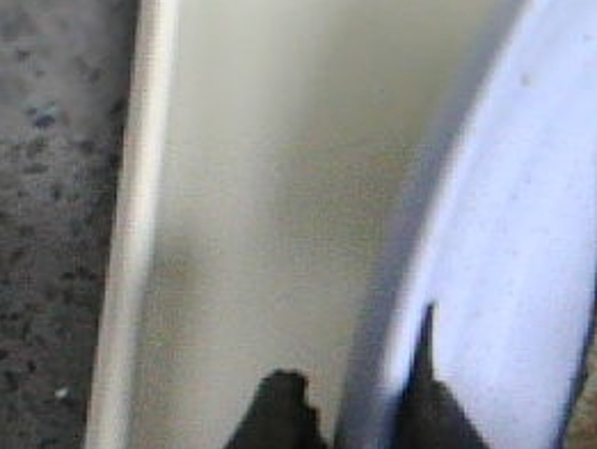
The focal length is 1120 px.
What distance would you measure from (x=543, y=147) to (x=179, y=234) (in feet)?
0.178

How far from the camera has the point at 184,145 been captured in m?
0.168

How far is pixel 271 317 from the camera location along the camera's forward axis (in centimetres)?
17.4

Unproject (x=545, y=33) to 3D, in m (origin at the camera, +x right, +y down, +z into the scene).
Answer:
(0.033, -0.025, 0.147)

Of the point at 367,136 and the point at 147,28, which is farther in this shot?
the point at 367,136

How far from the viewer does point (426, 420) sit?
0.105 metres

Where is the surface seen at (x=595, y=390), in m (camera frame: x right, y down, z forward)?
(0.042, 0.023, 0.156)

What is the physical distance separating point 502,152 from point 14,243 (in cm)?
6.6

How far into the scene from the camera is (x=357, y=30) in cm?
18.8

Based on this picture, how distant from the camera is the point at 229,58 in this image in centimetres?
17.4

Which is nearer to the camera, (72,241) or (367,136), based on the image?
(72,241)

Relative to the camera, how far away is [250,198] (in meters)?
0.173

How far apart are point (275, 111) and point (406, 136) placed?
27 millimetres

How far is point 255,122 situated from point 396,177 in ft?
0.096

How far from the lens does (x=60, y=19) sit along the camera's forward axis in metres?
0.160

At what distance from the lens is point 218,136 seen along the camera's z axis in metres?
0.171

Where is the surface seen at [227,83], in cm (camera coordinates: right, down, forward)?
(-1.1, -2.2, 17.3)

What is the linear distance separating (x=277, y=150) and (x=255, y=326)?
0.092 feet

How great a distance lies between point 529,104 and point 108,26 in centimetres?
6.1

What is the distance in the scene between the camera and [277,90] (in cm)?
17.8
